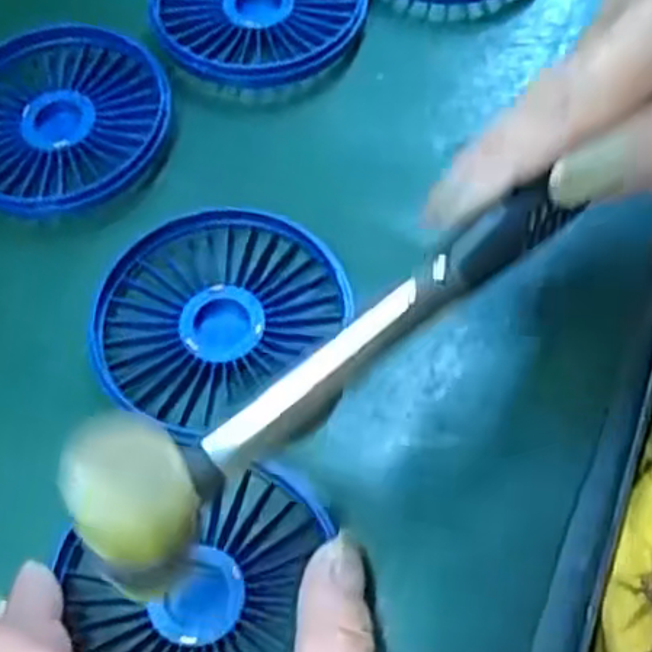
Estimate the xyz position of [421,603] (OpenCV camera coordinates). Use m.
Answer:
(0.030, 0.086, 0.287)

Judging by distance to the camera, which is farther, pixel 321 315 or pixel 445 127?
pixel 445 127

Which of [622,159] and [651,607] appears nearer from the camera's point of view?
[622,159]

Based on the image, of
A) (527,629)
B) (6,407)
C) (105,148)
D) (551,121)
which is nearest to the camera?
(551,121)

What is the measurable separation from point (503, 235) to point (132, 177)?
0.526 feet

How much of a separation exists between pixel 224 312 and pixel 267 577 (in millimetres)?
91

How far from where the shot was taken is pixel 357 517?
0.979ft

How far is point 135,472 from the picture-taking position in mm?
182

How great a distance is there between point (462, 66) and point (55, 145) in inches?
6.44

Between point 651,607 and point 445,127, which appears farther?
point 445,127

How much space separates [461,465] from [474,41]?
18.0 centimetres

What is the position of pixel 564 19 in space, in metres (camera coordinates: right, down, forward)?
(0.098, -0.126, 0.380)

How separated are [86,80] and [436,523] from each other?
0.714ft

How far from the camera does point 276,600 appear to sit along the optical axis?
0.28m

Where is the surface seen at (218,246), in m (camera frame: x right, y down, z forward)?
(-0.039, -0.029, 0.332)

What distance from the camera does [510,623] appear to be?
28.2 centimetres

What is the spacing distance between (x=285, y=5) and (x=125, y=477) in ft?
0.84

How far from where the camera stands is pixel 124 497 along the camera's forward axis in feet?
0.59

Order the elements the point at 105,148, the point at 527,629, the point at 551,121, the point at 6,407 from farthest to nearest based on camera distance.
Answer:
the point at 105,148 → the point at 6,407 → the point at 527,629 → the point at 551,121

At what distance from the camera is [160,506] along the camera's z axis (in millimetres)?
182

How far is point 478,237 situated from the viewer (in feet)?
0.78

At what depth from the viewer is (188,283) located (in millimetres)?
324

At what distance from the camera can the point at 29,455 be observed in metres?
0.30
